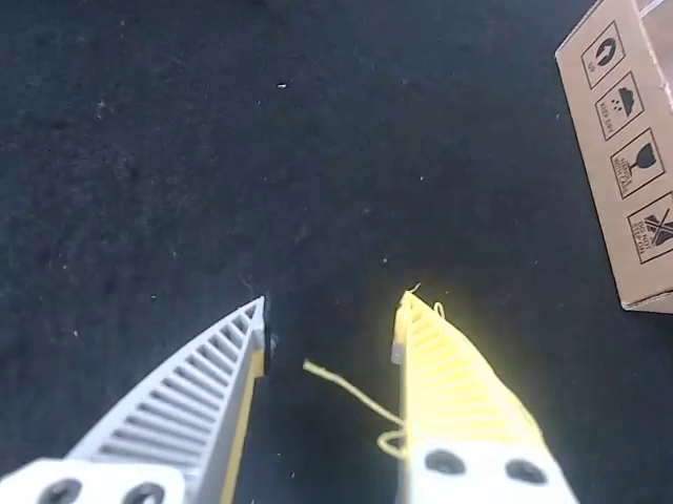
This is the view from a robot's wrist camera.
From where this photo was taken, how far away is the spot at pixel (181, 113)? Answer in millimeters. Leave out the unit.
219

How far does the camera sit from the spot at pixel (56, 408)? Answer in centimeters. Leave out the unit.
15.7

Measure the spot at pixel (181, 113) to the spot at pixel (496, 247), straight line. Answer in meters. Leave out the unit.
0.158

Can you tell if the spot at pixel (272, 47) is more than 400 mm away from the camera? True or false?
false

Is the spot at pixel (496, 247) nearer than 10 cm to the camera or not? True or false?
false

